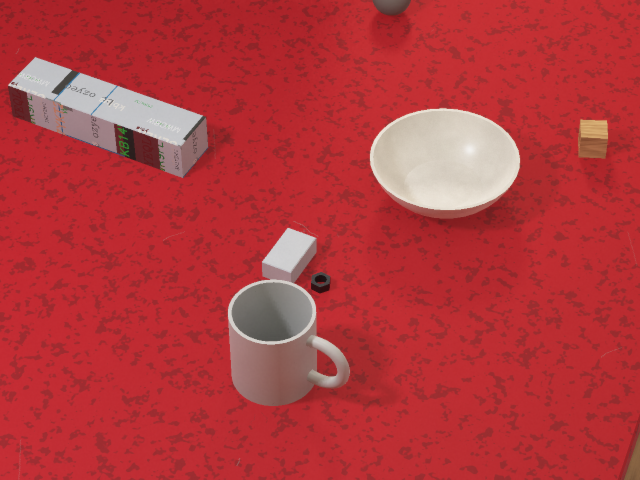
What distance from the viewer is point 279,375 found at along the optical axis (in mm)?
1538

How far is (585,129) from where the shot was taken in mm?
1764

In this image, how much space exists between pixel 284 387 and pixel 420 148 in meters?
0.320

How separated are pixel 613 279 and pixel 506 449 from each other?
21.5cm

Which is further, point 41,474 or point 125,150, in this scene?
point 125,150

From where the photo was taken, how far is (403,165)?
5.754 feet

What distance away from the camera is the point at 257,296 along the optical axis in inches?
61.70

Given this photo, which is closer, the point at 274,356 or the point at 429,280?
the point at 274,356

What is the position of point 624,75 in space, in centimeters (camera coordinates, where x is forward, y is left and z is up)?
(185.6, -29.5, 15.9)

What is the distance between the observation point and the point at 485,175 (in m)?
1.746

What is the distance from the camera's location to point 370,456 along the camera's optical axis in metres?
1.527

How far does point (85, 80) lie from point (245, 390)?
15.41 inches

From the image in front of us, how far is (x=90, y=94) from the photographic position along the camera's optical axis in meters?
1.781

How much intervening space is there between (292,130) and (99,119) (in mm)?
182

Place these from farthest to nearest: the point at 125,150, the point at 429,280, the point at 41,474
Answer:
the point at 125,150
the point at 429,280
the point at 41,474

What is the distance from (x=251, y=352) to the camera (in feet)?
5.000

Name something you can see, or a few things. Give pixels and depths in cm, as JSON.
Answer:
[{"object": "mug", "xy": [283, 360], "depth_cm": 152.7}]

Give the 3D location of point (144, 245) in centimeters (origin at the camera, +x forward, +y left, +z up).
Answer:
(169.7, 15.6, -0.5)
